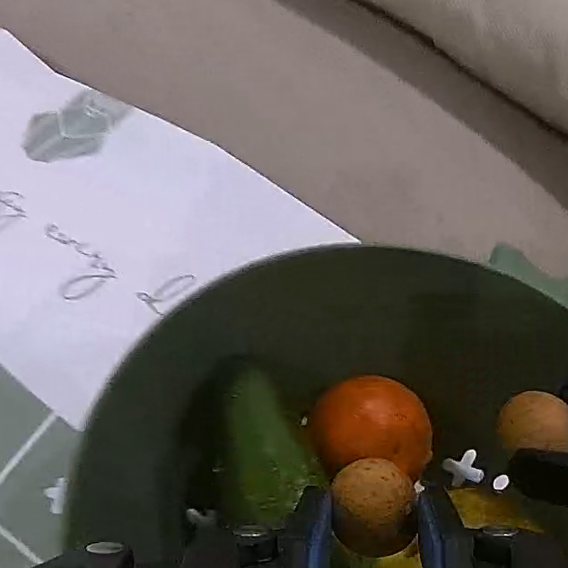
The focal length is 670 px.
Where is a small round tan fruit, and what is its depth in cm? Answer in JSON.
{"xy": [372, 504], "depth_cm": 19.5}
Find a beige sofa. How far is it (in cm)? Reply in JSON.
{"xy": [164, 15], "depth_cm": 37.4}
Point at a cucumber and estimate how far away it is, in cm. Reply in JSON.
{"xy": [258, 446], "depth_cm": 19.2}
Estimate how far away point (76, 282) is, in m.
0.262
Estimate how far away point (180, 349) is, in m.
0.184
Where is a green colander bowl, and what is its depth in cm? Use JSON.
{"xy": [380, 302], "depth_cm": 22.5}
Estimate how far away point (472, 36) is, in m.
0.376
